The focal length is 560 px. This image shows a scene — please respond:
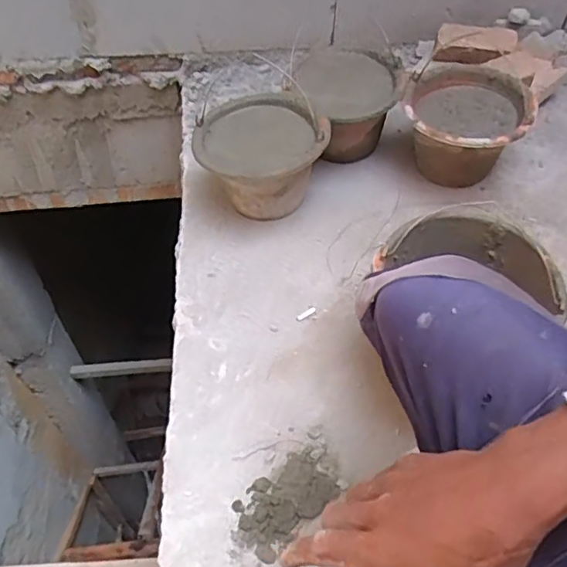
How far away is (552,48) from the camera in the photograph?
4.687ft

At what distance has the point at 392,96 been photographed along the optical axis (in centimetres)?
111.0

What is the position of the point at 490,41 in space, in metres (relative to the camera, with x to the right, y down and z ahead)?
(0.497, -0.582, 1.350)

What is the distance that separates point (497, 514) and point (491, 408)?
121 mm

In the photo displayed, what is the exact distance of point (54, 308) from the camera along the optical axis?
272.4cm

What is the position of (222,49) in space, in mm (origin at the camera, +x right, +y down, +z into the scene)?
(-158, -602, 1442)

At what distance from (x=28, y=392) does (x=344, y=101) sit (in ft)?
7.275

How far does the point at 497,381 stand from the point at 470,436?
0.049m

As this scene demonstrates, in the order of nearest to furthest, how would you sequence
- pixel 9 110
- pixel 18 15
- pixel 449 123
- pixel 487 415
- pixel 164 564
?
pixel 487 415 < pixel 164 564 < pixel 449 123 < pixel 18 15 < pixel 9 110

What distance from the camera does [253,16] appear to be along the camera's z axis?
4.574 ft

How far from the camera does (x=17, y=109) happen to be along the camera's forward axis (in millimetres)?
1512

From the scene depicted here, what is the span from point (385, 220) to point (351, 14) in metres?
0.680

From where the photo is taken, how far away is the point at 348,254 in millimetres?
1053

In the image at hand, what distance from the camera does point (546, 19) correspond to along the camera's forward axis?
141.5 cm

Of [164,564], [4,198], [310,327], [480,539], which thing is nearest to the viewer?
[480,539]

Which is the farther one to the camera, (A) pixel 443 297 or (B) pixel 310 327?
(B) pixel 310 327

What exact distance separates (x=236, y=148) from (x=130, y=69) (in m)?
0.583

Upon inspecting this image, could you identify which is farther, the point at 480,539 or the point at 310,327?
the point at 310,327

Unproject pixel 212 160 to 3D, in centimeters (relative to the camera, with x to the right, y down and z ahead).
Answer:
(-13.0, -22.6, 103.1)

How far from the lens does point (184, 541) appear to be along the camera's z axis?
76.1 cm

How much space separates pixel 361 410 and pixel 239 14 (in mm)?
1033

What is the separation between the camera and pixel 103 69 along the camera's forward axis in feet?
4.737

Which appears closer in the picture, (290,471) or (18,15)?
(290,471)
